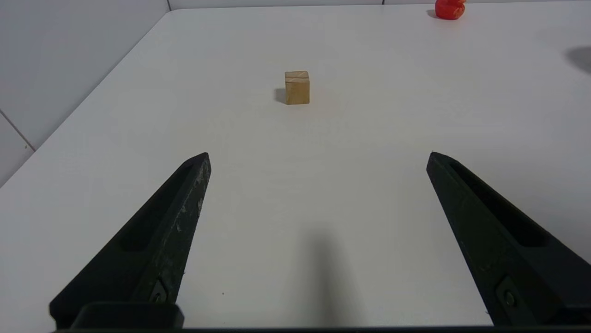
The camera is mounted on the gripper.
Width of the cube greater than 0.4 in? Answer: yes
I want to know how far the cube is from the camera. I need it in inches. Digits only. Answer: 12.0
